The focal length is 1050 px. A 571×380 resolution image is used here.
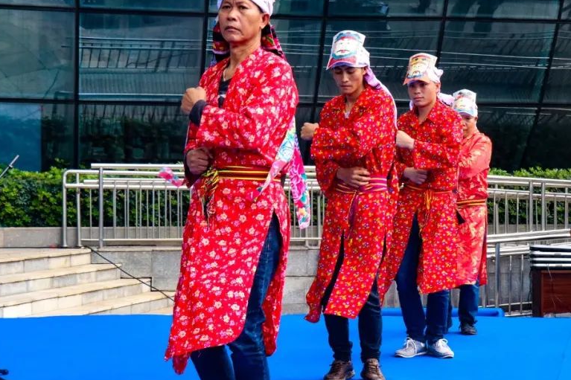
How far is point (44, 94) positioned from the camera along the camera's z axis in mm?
17115

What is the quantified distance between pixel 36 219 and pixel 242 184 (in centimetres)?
971

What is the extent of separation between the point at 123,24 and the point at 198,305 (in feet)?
43.3

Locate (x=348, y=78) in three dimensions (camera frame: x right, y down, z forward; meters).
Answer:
(0.38, -0.66, 6.23)

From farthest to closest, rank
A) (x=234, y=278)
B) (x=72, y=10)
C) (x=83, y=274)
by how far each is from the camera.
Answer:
(x=72, y=10) > (x=83, y=274) > (x=234, y=278)

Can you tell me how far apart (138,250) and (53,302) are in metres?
2.21

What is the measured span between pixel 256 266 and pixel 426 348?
3226 mm

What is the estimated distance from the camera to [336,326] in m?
6.36

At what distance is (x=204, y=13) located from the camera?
17115mm

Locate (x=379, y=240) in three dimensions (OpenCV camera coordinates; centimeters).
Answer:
(57, 31, 633)

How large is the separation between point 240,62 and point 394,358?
10.8 ft

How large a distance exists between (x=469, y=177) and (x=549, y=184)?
22.0ft

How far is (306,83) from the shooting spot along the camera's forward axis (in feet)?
58.0

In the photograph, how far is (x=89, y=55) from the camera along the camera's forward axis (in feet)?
55.9

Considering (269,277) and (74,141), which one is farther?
(74,141)

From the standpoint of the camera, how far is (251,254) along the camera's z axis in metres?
4.58

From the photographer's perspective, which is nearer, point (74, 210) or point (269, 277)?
point (269, 277)

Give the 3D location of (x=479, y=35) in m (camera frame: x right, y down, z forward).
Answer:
(3.29, -2.63, 17.79)

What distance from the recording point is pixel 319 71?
57.6ft

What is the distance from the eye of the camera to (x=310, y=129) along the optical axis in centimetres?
602

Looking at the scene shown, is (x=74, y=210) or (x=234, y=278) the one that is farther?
(x=74, y=210)

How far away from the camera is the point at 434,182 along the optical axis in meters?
7.39

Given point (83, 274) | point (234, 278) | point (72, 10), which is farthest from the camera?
point (72, 10)
